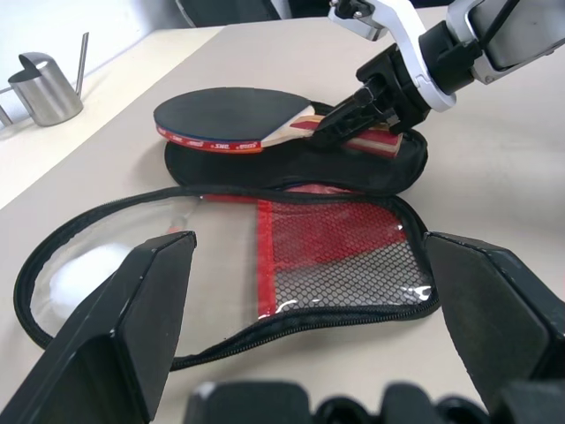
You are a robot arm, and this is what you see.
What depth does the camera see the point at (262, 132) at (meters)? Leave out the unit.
0.320
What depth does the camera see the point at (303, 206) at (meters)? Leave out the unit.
0.290
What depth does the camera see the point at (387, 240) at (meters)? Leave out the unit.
0.253
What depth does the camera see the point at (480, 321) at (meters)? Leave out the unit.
0.075
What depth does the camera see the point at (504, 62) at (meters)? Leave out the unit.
0.224
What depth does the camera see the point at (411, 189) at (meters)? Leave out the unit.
0.282
